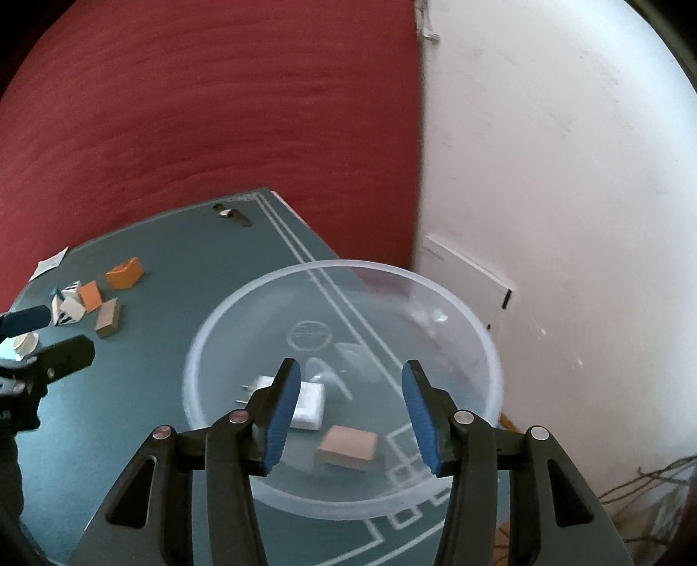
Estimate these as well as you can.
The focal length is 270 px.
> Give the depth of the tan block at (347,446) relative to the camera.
5.6 inches
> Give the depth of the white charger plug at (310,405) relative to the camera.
6.2 inches
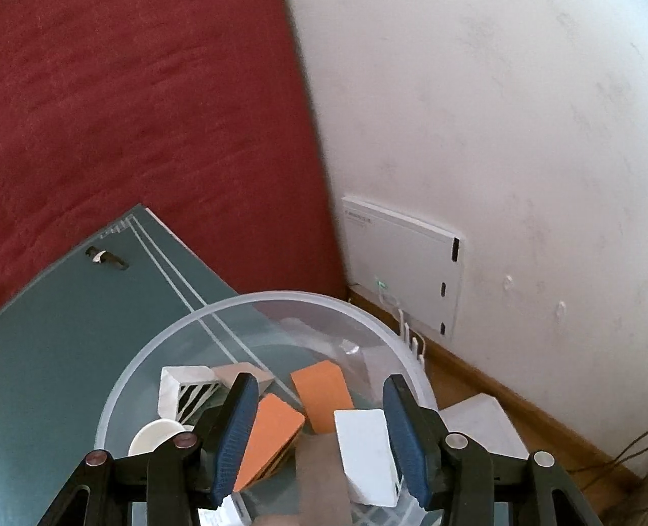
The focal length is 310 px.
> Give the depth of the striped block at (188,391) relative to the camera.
7.5 inches
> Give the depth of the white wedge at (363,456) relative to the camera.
5.5 inches
